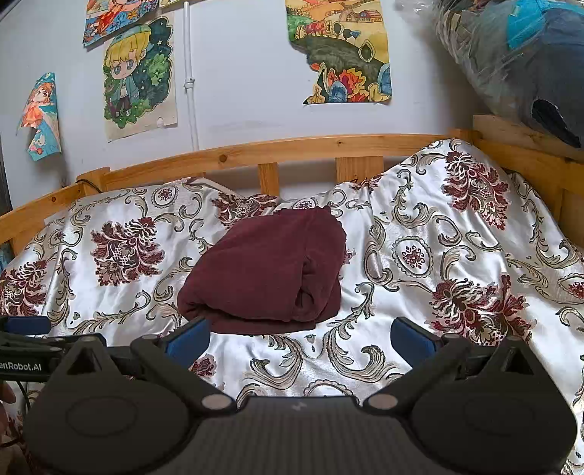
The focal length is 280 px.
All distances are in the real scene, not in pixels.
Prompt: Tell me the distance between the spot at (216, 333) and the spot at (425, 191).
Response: 42 centimeters.

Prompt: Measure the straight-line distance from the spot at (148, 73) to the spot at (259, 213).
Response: 54 centimeters.

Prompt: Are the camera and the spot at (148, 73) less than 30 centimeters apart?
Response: Nope.

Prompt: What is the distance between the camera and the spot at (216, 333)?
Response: 33 centimeters.

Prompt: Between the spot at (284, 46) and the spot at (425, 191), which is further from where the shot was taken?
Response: The spot at (284, 46).

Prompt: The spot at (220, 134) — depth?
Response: 70 centimeters.

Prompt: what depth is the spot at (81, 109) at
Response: 66 centimeters.

